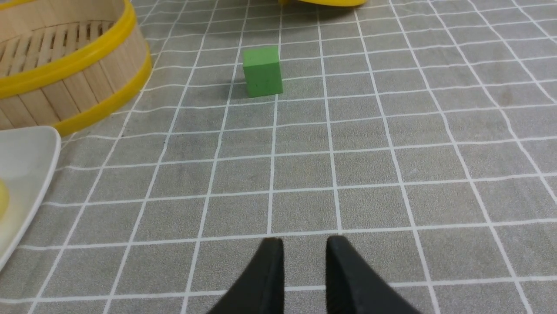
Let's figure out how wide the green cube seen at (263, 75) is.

3.5 centimeters.

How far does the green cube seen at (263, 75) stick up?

3.7 centimeters.

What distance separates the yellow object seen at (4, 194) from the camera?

30.1 centimeters.

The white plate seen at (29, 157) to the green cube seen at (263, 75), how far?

22.1 centimeters.

